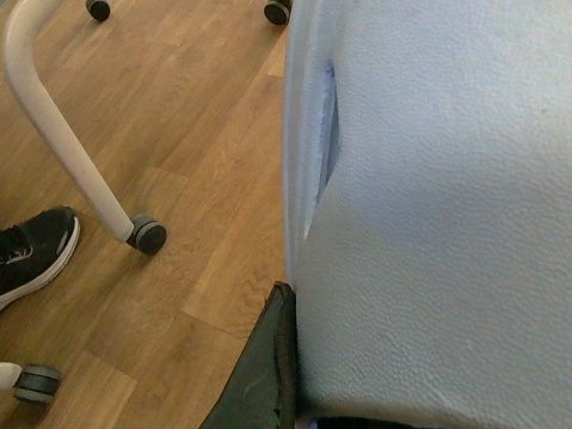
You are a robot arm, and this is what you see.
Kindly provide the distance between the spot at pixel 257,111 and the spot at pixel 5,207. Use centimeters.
51.2 centimeters

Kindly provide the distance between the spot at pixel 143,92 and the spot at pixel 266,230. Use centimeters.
42.8 centimeters

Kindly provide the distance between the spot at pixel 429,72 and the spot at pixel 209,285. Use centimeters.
61.5 centimeters

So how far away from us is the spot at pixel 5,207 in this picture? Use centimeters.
86.5 centimeters

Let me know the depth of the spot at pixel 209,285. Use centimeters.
65.7 centimeters

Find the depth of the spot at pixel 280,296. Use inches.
3.1 inches

